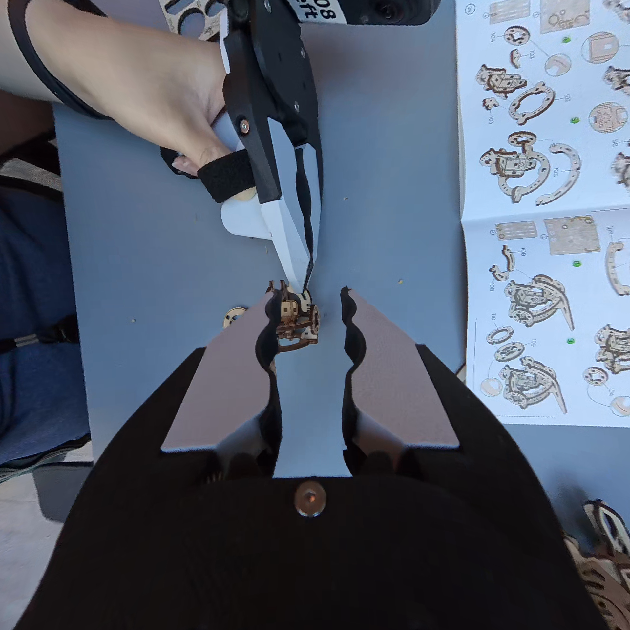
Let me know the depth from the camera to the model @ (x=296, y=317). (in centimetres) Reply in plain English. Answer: From the lens, the model @ (x=296, y=317) is about 19.8 centimetres away.
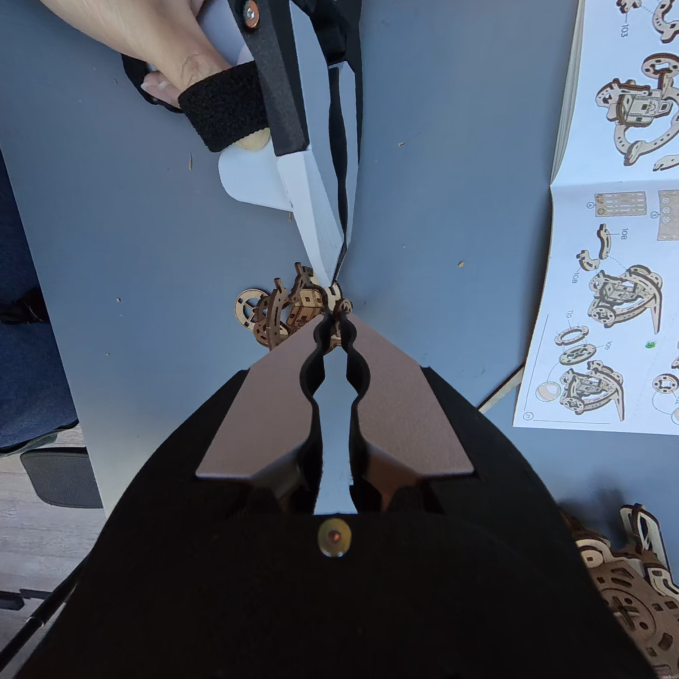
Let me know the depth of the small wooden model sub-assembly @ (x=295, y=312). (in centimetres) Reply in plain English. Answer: From the lens, the small wooden model sub-assembly @ (x=295, y=312) is about 17.3 centimetres away.
